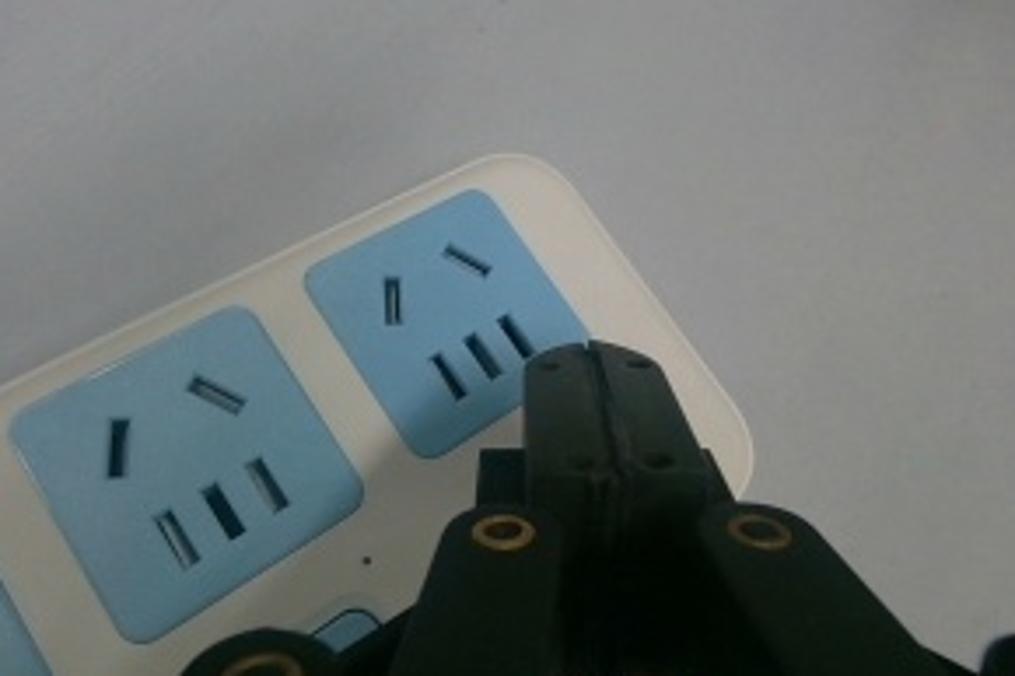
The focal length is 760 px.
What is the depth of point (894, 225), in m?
0.186
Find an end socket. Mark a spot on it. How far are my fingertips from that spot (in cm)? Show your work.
Where the fingertips would meet: pixel (579, 411), depth ~ 11.4 cm
End socket: pixel (449, 316), depth ~ 11.6 cm
Forward = object depth - fingertip depth = 11.6 - 11.4 = 0.2 cm
Right of the fingertips ~ -2.0 cm
Down from the fingertips ~ -1.4 cm
Distance = sqrt(forward**2 + right**2 + down**2) = sqrt(0.2**2 + (-2.0)**2 + (-1.4)**2) = 2.4 cm
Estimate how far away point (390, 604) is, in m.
0.100
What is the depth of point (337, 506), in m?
0.103
